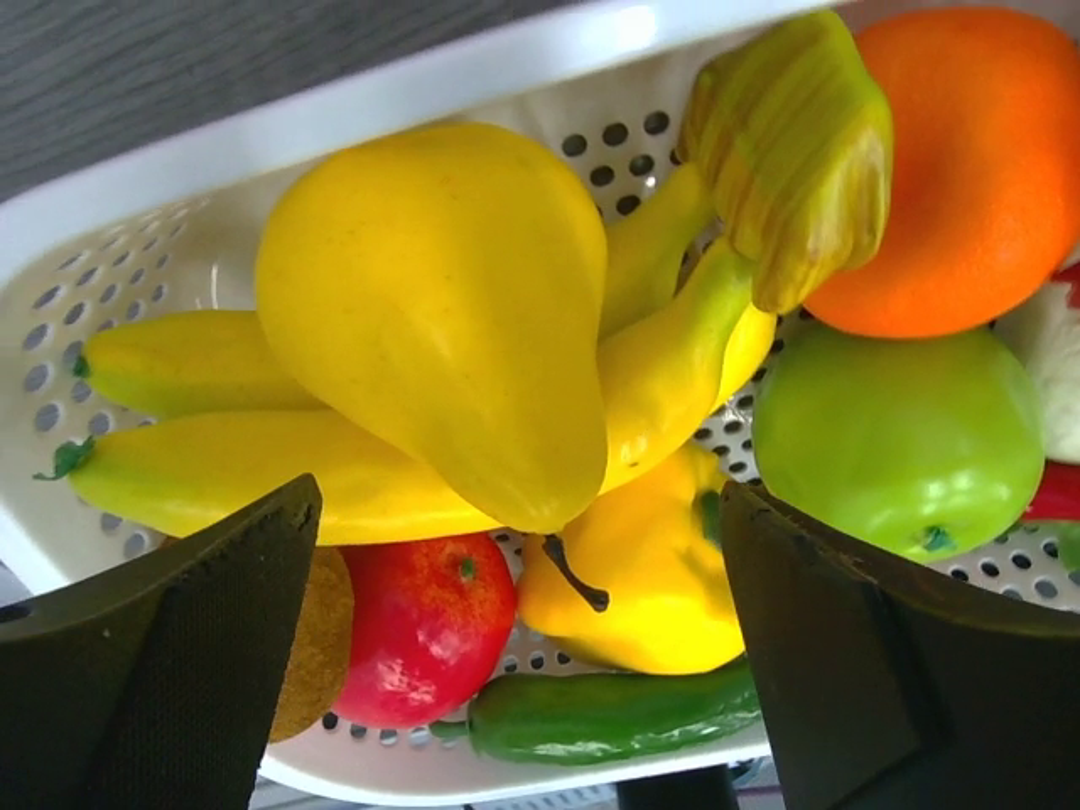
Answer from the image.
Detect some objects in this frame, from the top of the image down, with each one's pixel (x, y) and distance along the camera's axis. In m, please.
orange fruit: [984, 102]; 0.131 m
white plastic basket: [172, 225]; 0.175 m
yellow banana: [647, 248]; 0.166 m
yellow banana: [751, 341]; 0.179 m
yellow banana: [660, 375]; 0.160 m
yellow bell pepper: [647, 544]; 0.207 m
red apple: [434, 618]; 0.215 m
brown kiwi: [318, 662]; 0.179 m

